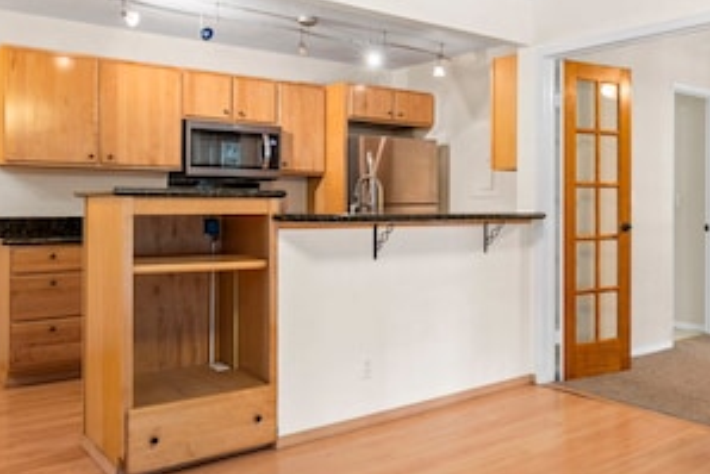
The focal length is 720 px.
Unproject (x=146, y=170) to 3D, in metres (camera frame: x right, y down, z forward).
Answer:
(-1.51, -0.49, 5.61)

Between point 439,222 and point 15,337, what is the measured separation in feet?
9.09

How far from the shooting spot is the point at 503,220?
415 centimetres

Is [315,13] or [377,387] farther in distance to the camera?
[315,13]

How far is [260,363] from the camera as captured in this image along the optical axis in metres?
3.40

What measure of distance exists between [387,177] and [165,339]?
9.07ft

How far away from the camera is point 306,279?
11.4 feet

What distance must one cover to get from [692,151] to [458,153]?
7.05 ft

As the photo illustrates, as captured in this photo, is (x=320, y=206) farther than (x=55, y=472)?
Yes

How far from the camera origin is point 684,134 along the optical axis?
6170 mm

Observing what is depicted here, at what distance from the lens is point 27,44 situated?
5.28 metres

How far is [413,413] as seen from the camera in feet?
12.5

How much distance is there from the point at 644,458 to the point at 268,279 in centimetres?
186

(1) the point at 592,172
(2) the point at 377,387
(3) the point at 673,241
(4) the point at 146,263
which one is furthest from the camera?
(3) the point at 673,241

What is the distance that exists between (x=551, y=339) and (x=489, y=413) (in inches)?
33.5

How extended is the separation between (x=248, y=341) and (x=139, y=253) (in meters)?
0.64

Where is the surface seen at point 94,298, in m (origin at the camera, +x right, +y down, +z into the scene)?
(-1.13, 0.28, 3.34)

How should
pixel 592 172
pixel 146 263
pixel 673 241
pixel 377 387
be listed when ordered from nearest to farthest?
pixel 146 263, pixel 377 387, pixel 592 172, pixel 673 241

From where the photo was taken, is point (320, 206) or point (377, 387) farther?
point (320, 206)

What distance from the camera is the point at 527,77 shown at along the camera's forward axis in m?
4.47

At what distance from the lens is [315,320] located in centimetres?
351

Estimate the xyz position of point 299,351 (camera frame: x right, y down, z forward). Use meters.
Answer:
(-0.25, 0.55, 3.46)

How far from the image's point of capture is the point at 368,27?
5.28 meters
